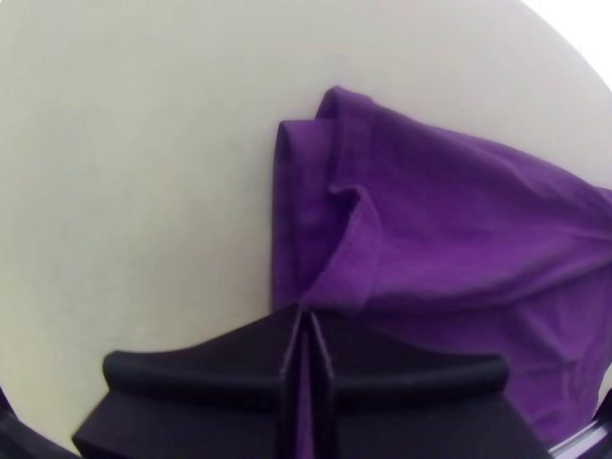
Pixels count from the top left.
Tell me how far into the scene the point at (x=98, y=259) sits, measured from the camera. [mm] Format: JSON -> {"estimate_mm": 120}
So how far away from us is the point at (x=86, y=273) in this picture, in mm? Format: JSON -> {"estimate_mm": 119}
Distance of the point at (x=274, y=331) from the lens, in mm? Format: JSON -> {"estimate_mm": 73}
